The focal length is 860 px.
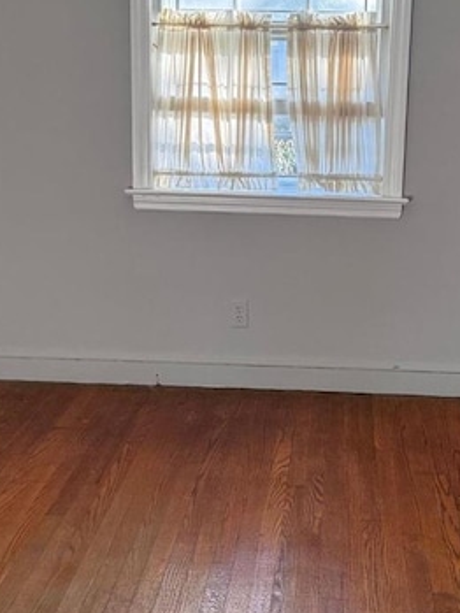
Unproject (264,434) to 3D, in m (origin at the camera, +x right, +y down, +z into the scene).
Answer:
(0.14, 0.49, 3.34)

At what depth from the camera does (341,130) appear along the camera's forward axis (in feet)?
11.4

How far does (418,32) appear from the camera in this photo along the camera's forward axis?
333 cm

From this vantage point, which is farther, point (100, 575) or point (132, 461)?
point (132, 461)

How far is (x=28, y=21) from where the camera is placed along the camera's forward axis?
3506mm

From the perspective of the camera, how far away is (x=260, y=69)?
3436mm

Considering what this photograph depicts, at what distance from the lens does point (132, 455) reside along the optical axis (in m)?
3.18

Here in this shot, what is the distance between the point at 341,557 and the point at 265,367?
131 centimetres

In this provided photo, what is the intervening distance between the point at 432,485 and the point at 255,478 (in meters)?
0.61

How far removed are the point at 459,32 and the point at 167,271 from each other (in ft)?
5.11

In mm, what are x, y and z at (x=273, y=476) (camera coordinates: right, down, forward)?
(155, 589, 3023)

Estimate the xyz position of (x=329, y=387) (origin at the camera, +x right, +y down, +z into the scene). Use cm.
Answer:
(44, 35, 375)

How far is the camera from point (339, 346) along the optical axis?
3.72 meters

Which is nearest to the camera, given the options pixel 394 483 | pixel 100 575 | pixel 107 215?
pixel 100 575

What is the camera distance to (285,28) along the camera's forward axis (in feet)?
11.1

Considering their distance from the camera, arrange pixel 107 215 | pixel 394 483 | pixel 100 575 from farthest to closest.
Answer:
pixel 107 215
pixel 394 483
pixel 100 575

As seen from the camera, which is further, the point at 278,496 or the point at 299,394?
the point at 299,394

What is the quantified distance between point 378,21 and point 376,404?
1578 mm

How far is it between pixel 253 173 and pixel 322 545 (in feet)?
5.31

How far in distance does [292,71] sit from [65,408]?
5.45 ft

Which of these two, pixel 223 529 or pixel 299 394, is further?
pixel 299 394

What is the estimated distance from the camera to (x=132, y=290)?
3.75 m

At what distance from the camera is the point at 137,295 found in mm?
3757
